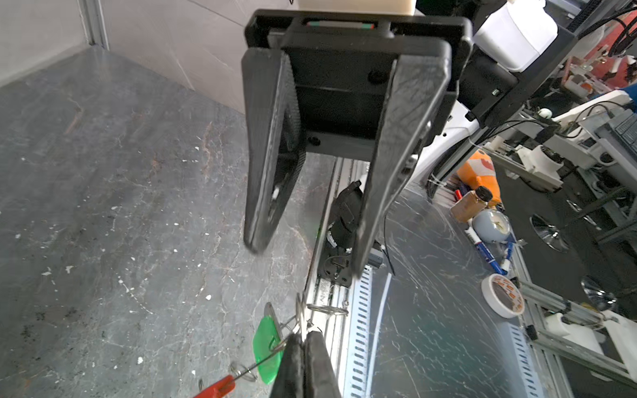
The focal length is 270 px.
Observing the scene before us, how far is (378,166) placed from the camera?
10.0 centimetres

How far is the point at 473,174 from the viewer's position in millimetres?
857

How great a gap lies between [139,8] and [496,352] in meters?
1.113

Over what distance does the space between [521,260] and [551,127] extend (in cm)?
34.6

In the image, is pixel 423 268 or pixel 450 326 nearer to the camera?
pixel 450 326

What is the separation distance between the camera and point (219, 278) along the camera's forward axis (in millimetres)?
459

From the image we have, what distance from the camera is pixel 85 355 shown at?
339mm

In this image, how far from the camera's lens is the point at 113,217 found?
450 mm

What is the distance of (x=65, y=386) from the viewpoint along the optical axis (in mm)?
316

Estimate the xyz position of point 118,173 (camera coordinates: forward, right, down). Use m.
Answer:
(0.501, -0.383, -0.046)

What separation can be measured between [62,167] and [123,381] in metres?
0.367

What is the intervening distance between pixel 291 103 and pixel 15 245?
505 mm

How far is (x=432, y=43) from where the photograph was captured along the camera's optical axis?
0.354 ft

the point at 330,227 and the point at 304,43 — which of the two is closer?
the point at 304,43

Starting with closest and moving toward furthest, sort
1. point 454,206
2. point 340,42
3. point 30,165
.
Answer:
1. point 340,42
2. point 30,165
3. point 454,206

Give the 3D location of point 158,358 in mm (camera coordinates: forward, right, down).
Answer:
(366, -220, 205)

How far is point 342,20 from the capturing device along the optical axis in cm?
11.9

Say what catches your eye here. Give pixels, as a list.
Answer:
- green-tagged key (267,354)
